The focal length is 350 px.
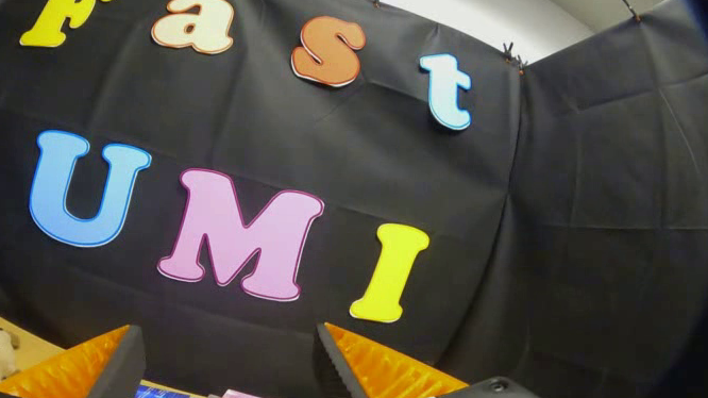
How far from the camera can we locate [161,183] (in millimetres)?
762

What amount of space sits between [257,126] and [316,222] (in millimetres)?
316

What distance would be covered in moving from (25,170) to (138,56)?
1.695 feet

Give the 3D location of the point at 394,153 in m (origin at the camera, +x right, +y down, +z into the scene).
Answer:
(0.116, -0.138, 0.951)

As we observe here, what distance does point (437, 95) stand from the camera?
1.01 metres

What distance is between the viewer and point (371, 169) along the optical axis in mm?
921

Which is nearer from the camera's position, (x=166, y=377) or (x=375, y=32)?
(x=166, y=377)

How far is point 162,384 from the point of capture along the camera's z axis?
2.331 ft

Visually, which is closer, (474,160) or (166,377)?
(166,377)

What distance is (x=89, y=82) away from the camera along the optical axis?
0.73 metres

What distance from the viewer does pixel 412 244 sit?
3.069ft

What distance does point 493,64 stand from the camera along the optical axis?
1.11m

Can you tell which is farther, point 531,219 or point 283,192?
point 531,219

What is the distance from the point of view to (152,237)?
74.2 centimetres

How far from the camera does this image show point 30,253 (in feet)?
2.10

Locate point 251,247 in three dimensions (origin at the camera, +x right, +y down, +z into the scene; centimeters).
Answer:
(-24.2, 13.6, 80.7)

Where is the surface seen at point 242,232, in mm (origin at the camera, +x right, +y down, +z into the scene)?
(-266, 94, 804)

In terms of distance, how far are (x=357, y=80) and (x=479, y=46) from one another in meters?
0.55

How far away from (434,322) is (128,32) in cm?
133.8

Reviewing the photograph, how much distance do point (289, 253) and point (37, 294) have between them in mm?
741

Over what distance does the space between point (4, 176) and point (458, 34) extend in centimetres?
158.8
